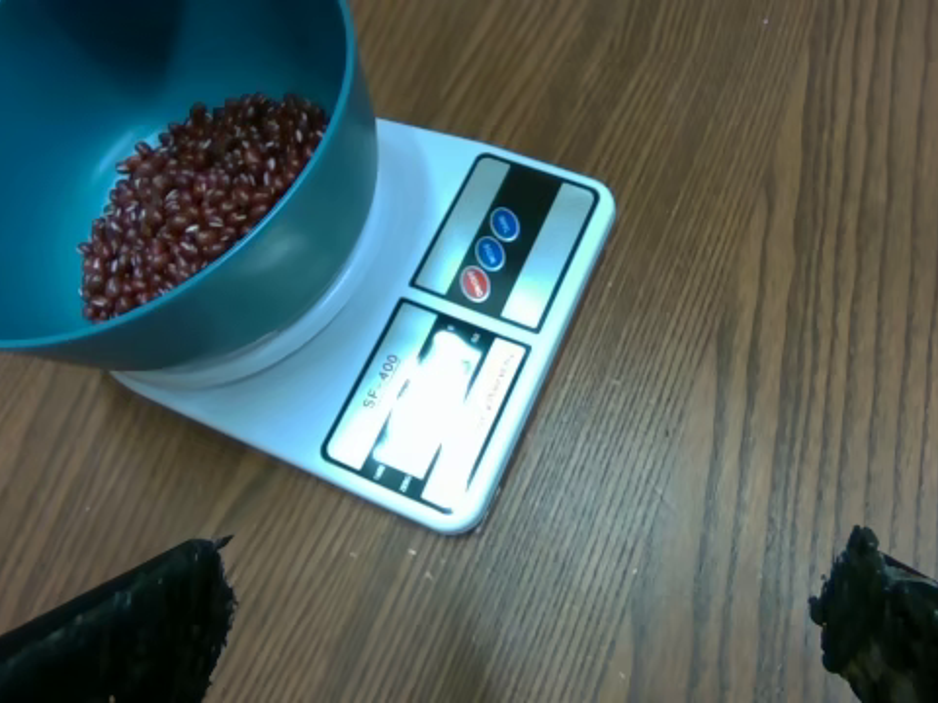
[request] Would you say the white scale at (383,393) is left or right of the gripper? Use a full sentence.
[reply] Relative to my fingers, the white scale at (383,393) is on my left.
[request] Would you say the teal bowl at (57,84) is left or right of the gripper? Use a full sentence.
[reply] Relative to my fingers, the teal bowl at (57,84) is on my left.
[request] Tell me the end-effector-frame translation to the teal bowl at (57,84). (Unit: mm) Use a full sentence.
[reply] Move 192 millimeters to the left, 58 millimeters up and 200 millimeters forward.
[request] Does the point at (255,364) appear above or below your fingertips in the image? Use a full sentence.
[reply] The point at (255,364) appears above the fingertips in the image.
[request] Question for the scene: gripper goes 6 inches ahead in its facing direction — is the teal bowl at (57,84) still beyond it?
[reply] yes
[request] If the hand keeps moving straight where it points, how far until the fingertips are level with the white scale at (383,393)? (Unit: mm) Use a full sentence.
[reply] Along the tool axis, the white scale at (383,393) sits beyond the tool tip by 135 millimeters.
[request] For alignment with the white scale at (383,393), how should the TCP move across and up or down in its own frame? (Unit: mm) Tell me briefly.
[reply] Go 58 millimeters to the left and 45 millimeters down.
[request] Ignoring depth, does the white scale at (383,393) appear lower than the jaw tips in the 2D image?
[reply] No.
